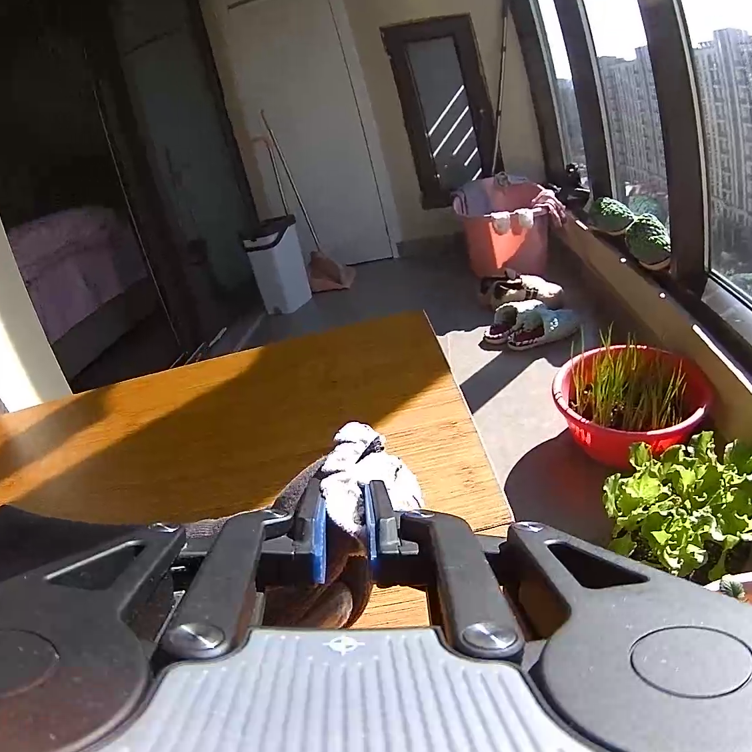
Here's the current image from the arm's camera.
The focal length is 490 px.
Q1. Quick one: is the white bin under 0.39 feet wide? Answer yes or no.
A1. no

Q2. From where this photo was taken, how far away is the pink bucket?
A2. Roughly 6 feet from the viewpoint.

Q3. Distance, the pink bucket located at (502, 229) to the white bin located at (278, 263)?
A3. Estimated: 3 feet.

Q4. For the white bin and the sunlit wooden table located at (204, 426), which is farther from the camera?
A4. That's the white bin.

